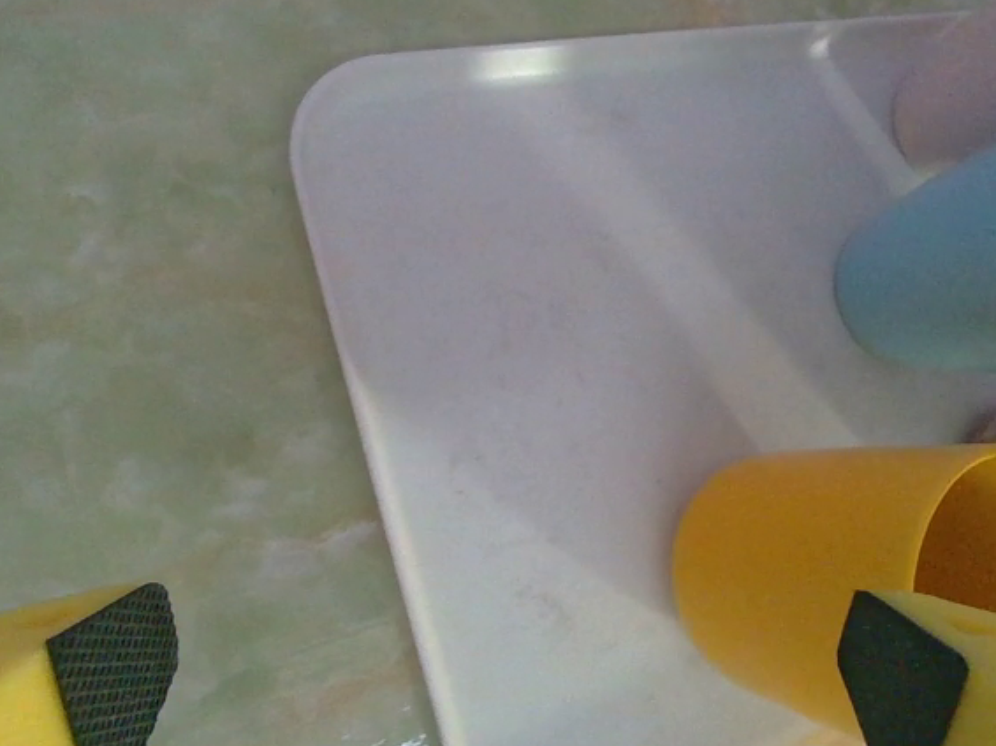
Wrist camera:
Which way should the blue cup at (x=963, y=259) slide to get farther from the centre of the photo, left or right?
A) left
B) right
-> B
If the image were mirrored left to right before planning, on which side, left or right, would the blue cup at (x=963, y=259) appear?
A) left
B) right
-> A
